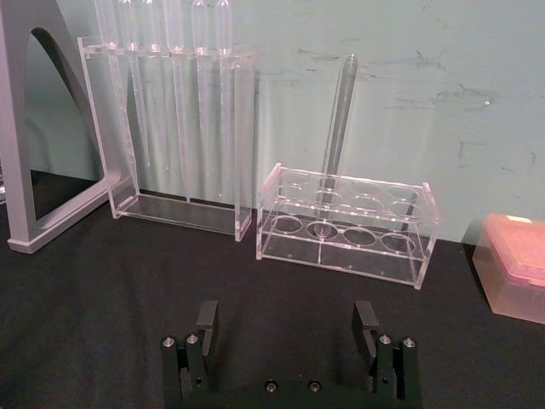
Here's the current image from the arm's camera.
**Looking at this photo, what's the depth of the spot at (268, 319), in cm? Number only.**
26.4

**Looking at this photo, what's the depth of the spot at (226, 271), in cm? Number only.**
31.2

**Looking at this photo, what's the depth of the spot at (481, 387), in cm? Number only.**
22.2

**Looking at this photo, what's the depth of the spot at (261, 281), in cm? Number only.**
30.2

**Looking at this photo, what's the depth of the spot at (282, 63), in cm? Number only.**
33.3

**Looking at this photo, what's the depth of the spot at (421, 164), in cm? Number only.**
34.3

